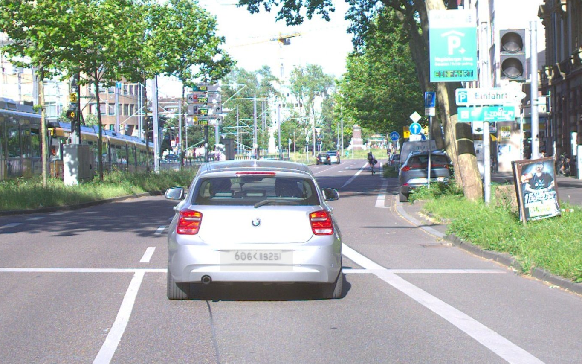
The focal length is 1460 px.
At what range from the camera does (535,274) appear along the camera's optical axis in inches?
704

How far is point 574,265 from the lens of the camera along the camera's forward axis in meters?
16.7

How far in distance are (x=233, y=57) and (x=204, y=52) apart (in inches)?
63.2

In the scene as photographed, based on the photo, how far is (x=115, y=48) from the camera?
1954 inches

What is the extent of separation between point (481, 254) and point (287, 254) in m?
8.24

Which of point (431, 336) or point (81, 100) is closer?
point (431, 336)

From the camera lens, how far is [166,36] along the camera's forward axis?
59.7m

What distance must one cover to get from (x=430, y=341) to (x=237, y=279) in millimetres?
2520

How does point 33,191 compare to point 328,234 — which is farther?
point 33,191

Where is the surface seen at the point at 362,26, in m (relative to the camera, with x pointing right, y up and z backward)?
(3.48, 7.49, -71.00)

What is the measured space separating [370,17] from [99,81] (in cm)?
2274

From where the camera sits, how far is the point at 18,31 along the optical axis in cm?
4378

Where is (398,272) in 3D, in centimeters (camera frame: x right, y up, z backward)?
(134, -112, -1828)

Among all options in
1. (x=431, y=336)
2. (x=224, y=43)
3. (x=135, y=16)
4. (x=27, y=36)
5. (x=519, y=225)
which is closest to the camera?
(x=431, y=336)

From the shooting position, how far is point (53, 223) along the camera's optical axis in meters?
30.0

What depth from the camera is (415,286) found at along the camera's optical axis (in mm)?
16447

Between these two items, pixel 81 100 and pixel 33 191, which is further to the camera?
pixel 81 100

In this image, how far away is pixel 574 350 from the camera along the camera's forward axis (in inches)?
444

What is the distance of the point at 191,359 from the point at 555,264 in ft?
25.1

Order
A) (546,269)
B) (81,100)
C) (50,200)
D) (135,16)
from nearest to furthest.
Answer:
(546,269), (50,200), (135,16), (81,100)

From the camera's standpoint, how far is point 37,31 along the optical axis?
43.8 meters

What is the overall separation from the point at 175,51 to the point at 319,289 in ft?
152

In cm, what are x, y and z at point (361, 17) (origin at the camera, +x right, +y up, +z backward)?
(337, 782, -6999)
